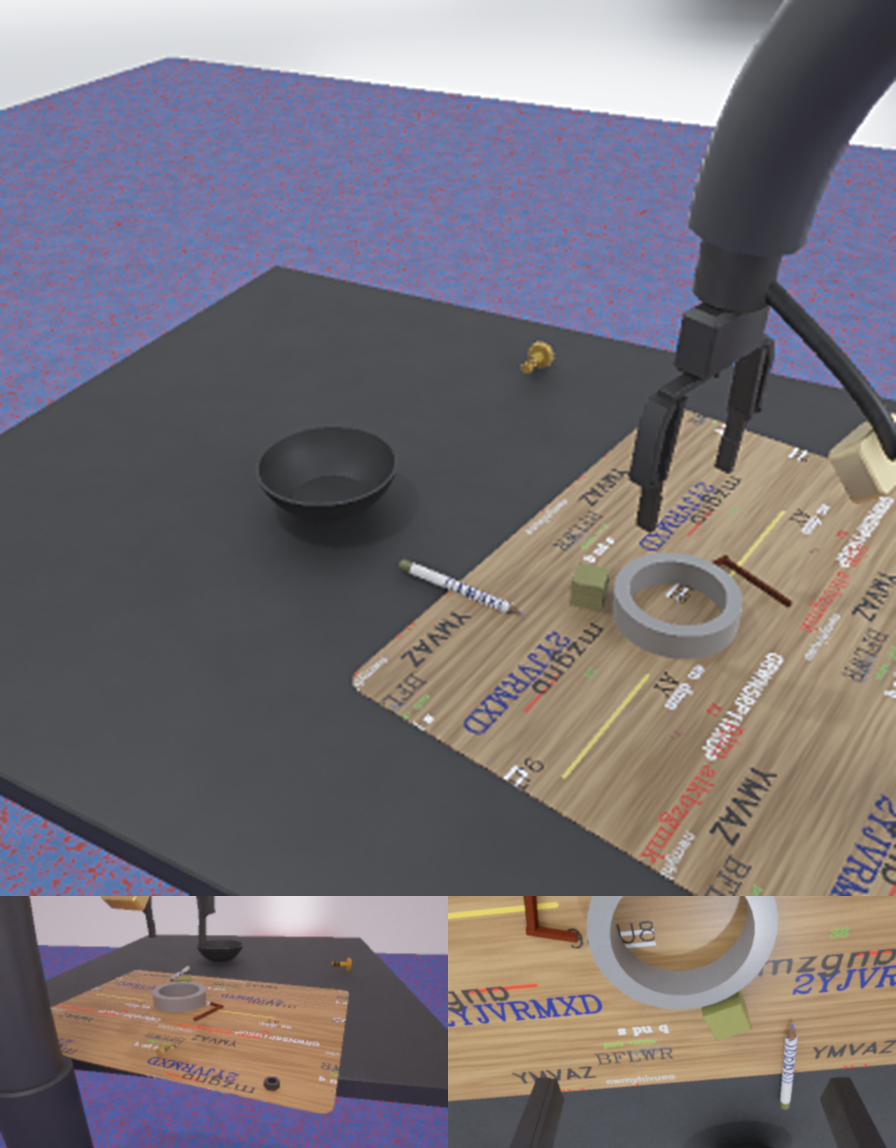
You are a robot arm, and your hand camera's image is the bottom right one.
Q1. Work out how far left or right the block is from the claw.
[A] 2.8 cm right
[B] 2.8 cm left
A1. [A]

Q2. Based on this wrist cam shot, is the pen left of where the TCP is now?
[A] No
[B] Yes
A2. [A]

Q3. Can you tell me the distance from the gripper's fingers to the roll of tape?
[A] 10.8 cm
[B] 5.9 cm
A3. [A]

